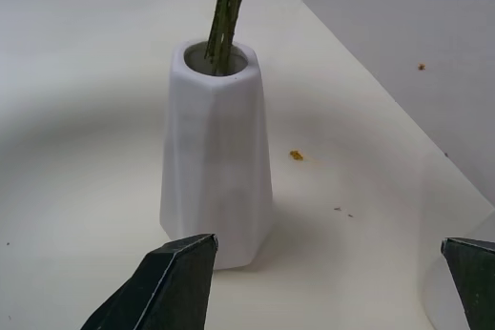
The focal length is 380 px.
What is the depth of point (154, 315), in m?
0.06
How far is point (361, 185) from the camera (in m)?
0.35
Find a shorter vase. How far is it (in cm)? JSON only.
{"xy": [215, 160], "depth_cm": 19.7}
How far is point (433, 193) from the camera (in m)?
0.36
